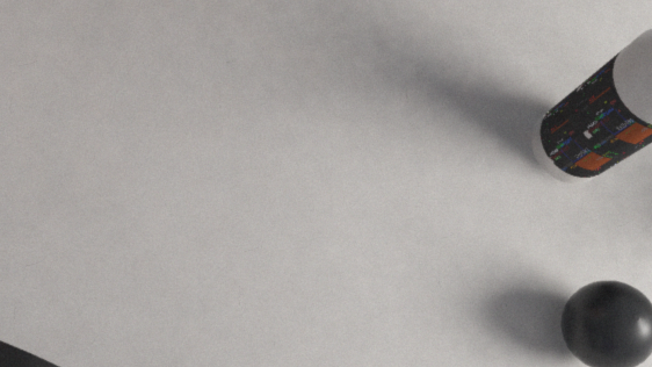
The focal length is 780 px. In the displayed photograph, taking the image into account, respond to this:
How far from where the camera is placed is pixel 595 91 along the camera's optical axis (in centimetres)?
57.4

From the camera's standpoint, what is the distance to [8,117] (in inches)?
22.06

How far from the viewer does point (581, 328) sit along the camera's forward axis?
563 millimetres

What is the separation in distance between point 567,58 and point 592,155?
0.127 metres

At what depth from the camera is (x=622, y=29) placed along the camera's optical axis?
72.4cm

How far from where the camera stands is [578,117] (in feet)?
1.954

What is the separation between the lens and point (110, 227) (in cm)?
55.2

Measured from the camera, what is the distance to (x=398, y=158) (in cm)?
62.6

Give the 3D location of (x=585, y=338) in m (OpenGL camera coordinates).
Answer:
(0.183, -0.110, -0.561)

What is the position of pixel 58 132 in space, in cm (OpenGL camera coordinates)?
(-19.6, 3.7, -56.6)

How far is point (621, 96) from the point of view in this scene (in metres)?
0.549

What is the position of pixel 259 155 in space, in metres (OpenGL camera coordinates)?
(-0.051, 0.022, -0.598)

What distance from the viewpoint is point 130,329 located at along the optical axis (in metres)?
0.531

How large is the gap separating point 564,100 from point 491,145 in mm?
66
